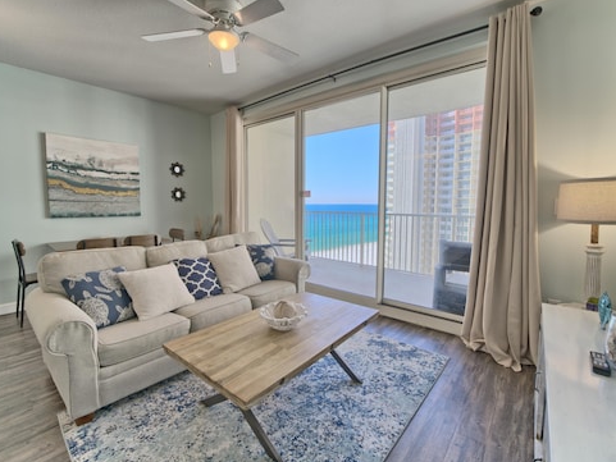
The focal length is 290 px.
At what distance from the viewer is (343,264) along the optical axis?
480 cm

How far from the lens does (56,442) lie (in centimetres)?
146

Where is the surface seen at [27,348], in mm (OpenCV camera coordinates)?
(-2271, 953, 2381)

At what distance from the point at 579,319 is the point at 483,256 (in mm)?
821

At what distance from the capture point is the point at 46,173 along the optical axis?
3.27m

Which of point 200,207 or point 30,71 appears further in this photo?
point 200,207

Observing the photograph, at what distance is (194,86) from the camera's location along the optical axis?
11.7ft

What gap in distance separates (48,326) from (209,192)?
141 inches

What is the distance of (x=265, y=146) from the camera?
4671mm

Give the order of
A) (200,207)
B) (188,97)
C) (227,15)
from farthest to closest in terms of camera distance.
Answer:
(200,207)
(188,97)
(227,15)

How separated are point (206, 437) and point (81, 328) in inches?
33.6

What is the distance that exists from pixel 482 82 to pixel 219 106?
3455 mm

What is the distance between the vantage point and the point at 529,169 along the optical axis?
79.8 inches

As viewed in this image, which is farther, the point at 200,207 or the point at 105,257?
the point at 200,207

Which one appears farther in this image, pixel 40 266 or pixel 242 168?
pixel 242 168

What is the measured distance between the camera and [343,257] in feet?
15.7

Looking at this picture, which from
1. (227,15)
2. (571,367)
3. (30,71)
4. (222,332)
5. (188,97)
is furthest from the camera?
(188,97)

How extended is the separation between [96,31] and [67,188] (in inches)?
72.5

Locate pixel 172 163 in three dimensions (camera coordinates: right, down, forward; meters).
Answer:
(-2.02, -1.02, 4.33)

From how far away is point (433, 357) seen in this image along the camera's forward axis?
2.19 metres

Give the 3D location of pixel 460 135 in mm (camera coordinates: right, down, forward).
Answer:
(1697, -1070, 3182)

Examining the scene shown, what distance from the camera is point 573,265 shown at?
208 centimetres

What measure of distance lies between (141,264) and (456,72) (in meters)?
3.08
